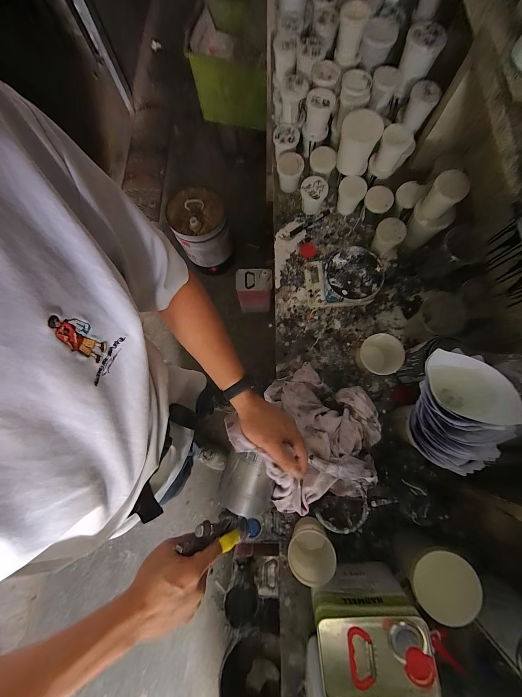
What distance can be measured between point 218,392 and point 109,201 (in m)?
1.05

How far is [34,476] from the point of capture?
193 millimetres

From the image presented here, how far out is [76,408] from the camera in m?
0.21

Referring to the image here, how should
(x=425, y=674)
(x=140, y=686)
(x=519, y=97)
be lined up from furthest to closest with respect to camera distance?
(x=140, y=686)
(x=519, y=97)
(x=425, y=674)

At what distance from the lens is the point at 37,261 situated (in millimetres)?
170

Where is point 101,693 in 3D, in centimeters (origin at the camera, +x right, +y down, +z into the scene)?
(-70.4, 151.5, 107.6)

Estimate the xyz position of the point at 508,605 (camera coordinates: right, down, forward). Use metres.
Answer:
(0.467, 0.485, 0.462)

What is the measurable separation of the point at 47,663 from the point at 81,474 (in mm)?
215

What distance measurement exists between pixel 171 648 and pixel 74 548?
1.32 metres

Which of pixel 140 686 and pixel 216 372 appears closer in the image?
pixel 216 372

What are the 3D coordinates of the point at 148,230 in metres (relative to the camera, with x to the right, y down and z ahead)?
(-0.128, -0.135, 0.279)

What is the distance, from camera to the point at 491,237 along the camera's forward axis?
0.64m

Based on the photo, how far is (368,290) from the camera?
25.19 inches

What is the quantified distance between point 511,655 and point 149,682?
1.48 m

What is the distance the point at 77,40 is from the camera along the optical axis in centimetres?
141.5

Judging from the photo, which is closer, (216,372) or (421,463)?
(216,372)

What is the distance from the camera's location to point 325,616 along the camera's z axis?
410 millimetres

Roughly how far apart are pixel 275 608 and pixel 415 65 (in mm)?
1702

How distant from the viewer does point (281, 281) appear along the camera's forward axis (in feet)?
2.27

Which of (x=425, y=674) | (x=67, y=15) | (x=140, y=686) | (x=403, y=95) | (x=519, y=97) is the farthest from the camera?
(x=67, y=15)

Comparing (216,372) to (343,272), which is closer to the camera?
(216,372)

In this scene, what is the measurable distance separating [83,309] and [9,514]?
162mm

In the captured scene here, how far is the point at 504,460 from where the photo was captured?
50.4cm
